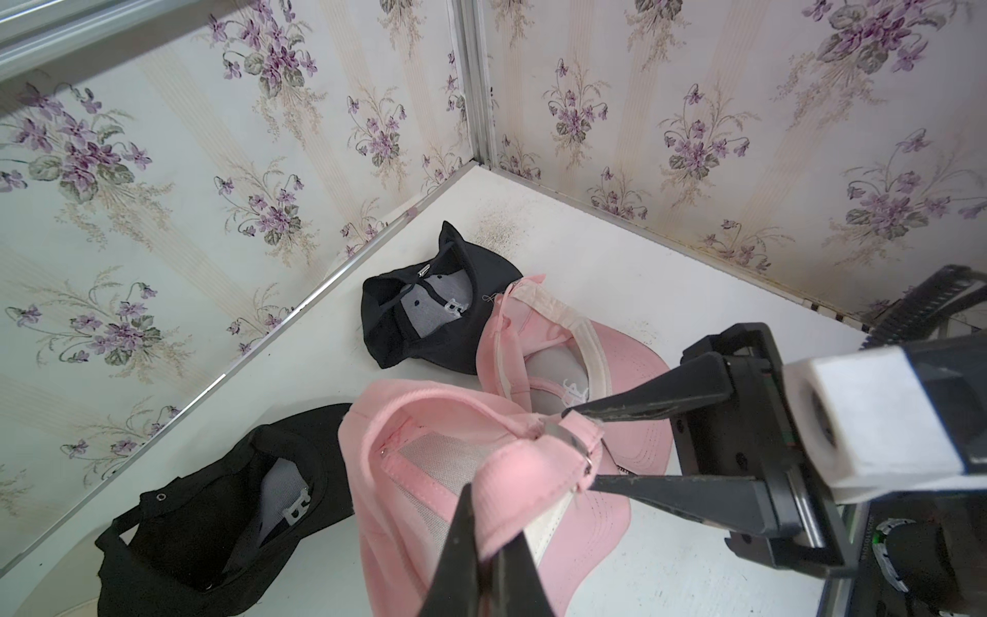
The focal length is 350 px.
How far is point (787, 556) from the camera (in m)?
0.15
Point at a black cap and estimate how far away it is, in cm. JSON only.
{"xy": [426, 309], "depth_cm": 52.7}
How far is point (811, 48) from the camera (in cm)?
38.5
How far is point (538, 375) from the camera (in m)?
0.44
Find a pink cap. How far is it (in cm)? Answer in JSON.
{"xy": [553, 361], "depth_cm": 46.5}
